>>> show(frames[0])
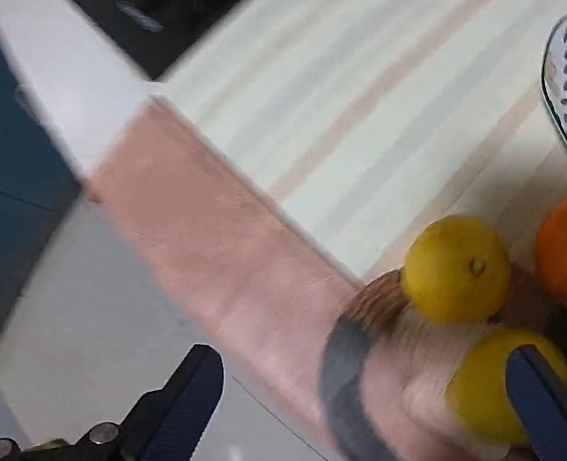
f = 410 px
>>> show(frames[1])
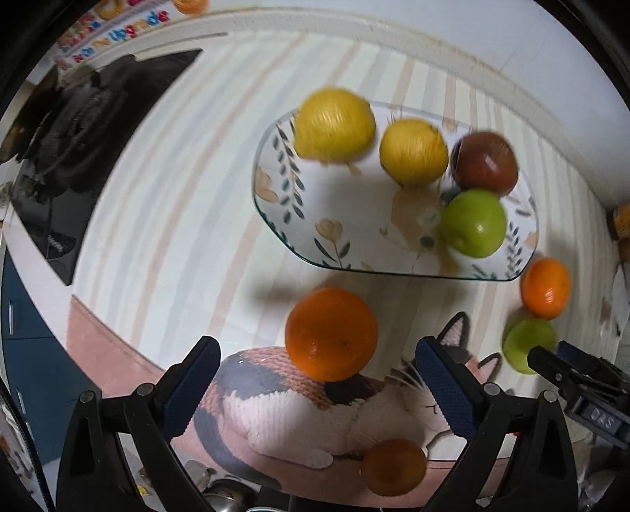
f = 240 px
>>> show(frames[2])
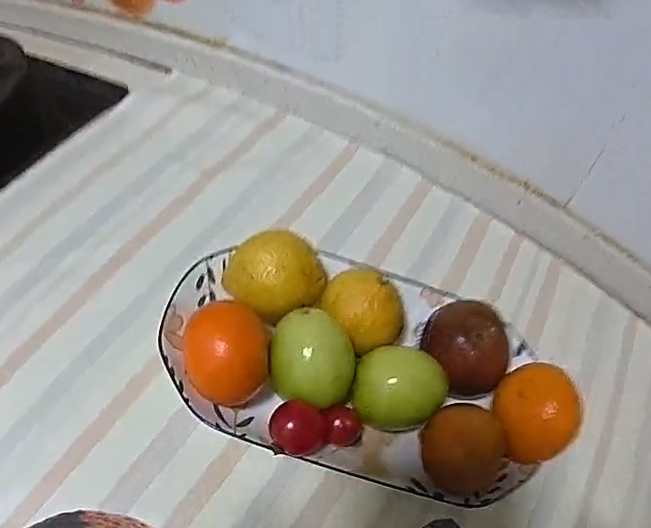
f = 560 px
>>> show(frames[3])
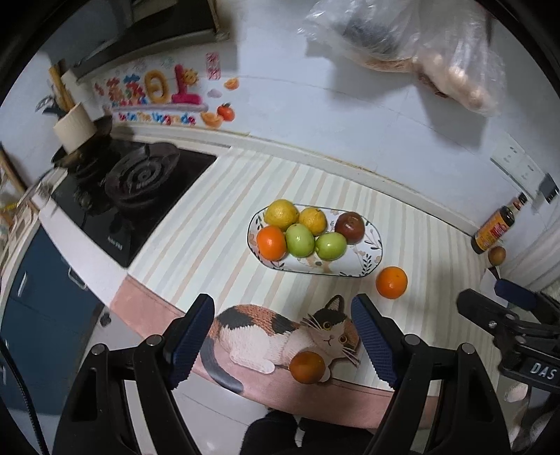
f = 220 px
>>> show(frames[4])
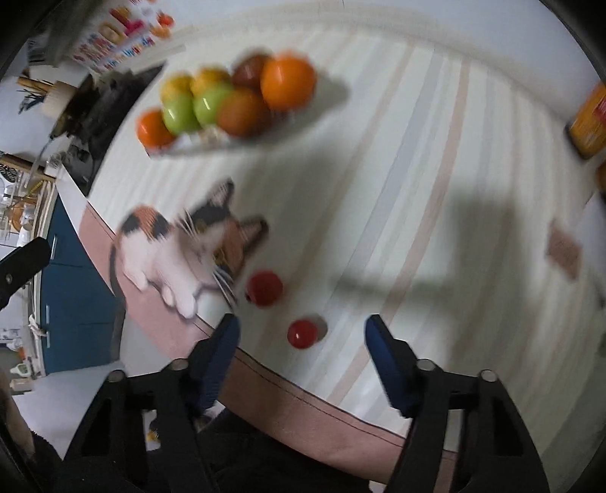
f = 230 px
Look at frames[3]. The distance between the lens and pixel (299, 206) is 18.6 inches.
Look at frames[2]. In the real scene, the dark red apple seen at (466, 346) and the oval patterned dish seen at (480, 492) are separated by 3.7 inches, point to point.
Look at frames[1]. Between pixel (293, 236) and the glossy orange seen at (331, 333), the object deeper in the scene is pixel (293, 236).
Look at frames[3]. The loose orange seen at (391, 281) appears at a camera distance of 14.1 inches.
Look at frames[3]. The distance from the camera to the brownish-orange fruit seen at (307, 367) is 10.8 inches.
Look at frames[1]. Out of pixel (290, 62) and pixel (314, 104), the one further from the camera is pixel (290, 62).
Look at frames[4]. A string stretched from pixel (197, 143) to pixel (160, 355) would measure 56.6 inches.
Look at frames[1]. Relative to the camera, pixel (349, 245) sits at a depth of 7.2 inches.
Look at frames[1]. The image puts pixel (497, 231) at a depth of 5.6 inches.
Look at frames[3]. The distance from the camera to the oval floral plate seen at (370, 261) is 16.2 inches.
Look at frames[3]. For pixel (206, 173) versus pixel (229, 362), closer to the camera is pixel (229, 362).
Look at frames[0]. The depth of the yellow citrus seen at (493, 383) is 6.3 inches.
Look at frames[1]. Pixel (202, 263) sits 7.6 inches from the camera.
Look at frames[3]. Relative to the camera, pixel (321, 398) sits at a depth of 11.2 inches.
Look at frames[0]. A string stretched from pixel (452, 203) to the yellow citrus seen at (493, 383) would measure 4.5 inches.
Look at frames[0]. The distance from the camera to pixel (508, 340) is 6.8 inches.
